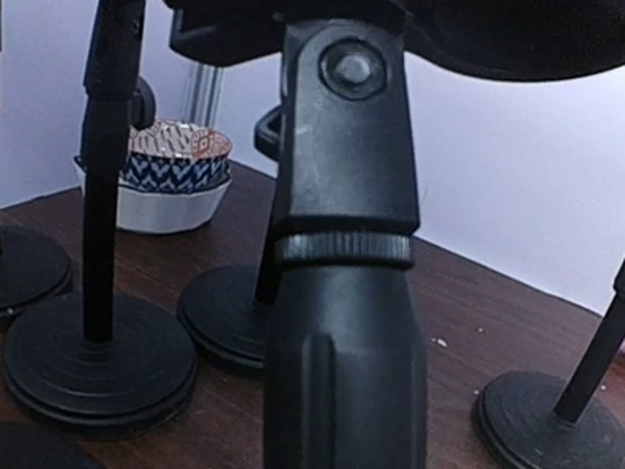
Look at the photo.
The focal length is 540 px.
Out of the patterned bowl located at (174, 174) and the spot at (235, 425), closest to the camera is the spot at (235, 425).
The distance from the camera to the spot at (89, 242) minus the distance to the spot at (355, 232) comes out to 17.1 cm.
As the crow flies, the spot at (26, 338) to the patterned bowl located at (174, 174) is 19.9 cm.
